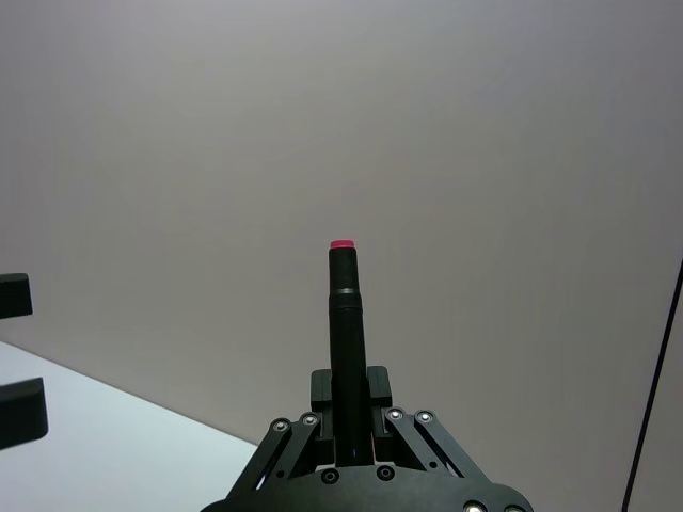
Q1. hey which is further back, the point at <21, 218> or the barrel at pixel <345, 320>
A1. the point at <21, 218>

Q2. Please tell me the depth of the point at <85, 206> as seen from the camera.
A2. 66.4 centimeters

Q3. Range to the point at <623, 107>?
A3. 35.6 centimeters

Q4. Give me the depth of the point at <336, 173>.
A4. 47.3 centimeters

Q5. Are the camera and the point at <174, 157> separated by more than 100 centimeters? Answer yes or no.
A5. no

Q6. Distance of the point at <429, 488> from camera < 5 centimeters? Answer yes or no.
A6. no

